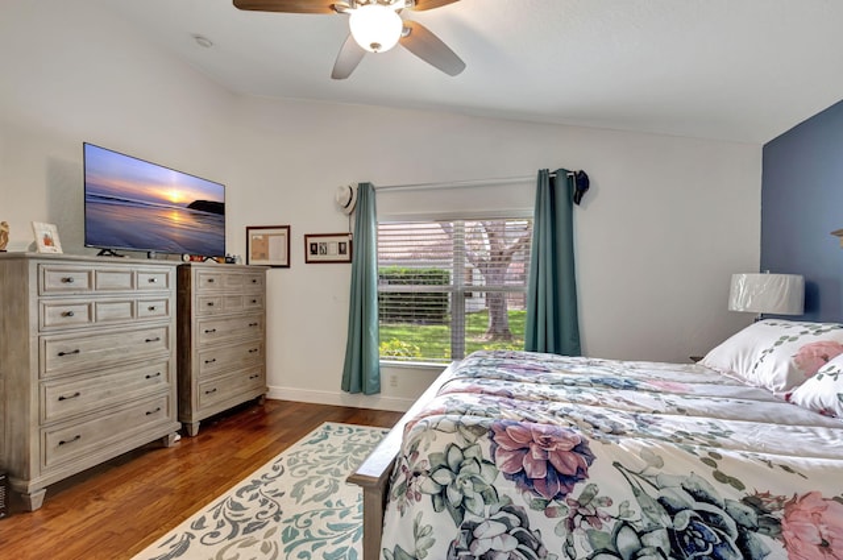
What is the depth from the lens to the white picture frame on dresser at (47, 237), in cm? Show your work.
Opposite edges: (47, 223), (47, 253)
Physical size across the line of sight ≈ 17.8 cm
Size in pixels = 253 - 223 = 30 px
Focal length ≈ 390 px
Distance from the camera = focal length × physical size / size in pixels = 390 × 17.8 / 30 = 231.4 cm
